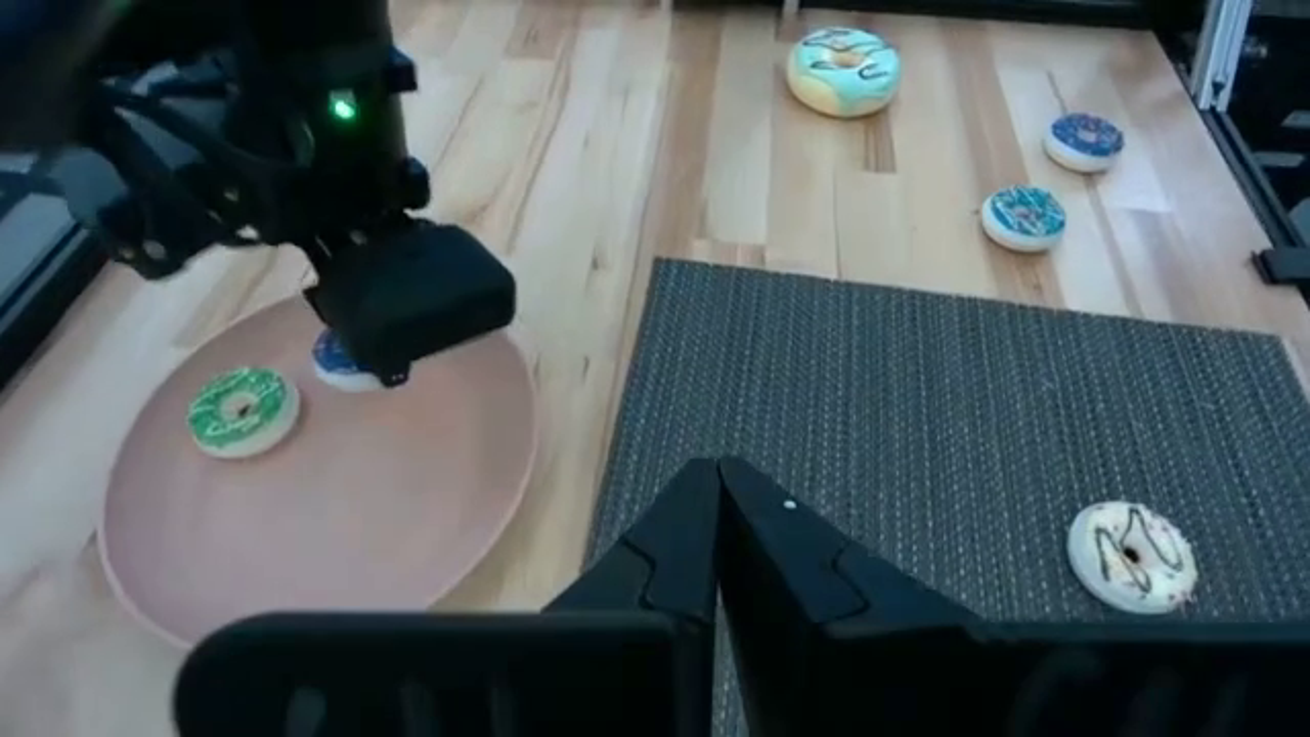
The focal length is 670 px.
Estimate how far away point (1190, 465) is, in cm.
32.6
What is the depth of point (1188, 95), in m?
0.51
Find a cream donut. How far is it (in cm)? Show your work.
Pixel: (1130, 551)
Edges: (1069, 557), (1194, 557)
Apparent size = 1194 − 1069 = 125 px
True size ≈ 5.0 cm
Depth = focal length × true size / apparent size = 670 × 5.0 / 125 = 26.8 cm
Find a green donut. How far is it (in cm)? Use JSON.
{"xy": [238, 406], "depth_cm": 32.1}
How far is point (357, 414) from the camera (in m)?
0.34
